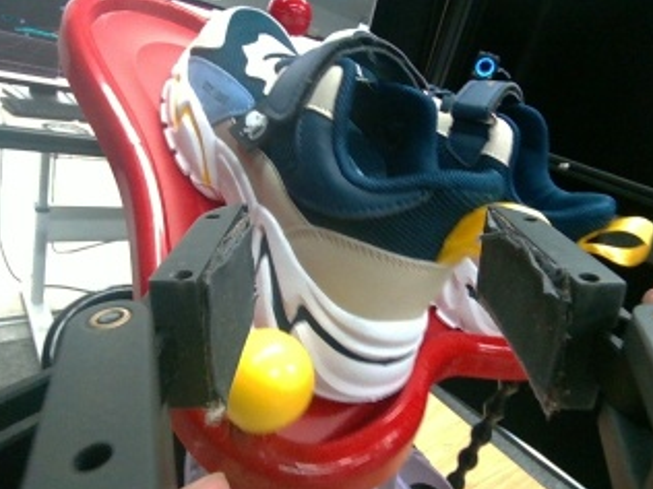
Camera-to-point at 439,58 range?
1.43 m
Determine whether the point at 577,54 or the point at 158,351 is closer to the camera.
the point at 158,351
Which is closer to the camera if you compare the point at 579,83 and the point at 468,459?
the point at 468,459
